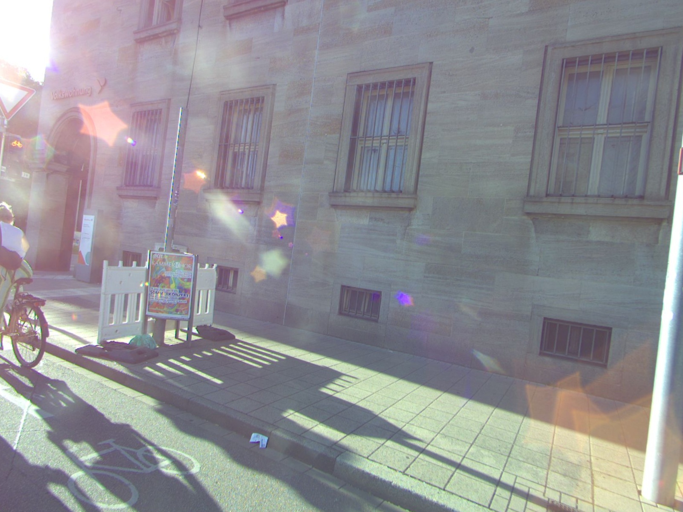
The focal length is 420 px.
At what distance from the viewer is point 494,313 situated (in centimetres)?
647

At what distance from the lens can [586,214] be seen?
5.95m

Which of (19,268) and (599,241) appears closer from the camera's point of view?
(19,268)

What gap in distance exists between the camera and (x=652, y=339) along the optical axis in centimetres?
557

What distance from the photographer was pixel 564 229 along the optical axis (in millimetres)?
6149

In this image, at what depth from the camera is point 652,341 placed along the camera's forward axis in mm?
5572

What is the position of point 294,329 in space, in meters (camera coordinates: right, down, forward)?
(-0.92, 1.37, 8.14)

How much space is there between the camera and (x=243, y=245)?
29.4 ft

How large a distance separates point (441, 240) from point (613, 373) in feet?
9.56

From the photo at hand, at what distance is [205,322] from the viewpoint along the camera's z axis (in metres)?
6.85

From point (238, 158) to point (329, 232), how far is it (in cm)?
290

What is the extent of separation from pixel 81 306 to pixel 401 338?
6.39m

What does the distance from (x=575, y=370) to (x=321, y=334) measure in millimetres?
4080

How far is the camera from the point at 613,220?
581 cm

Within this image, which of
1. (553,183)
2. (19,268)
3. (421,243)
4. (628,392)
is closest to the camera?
(19,268)

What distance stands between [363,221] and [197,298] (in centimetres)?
321

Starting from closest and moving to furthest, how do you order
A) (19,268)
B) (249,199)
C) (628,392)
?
(19,268)
(628,392)
(249,199)

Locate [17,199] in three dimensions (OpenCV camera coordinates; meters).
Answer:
(-27.91, -4.67, 35.09)

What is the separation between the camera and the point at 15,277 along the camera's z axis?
4.51m

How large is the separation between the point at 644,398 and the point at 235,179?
313 inches

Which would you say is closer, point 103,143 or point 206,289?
point 206,289

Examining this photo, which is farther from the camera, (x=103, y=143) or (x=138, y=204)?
(x=103, y=143)

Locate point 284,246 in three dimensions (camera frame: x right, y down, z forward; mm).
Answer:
(-1156, -188, 8441)
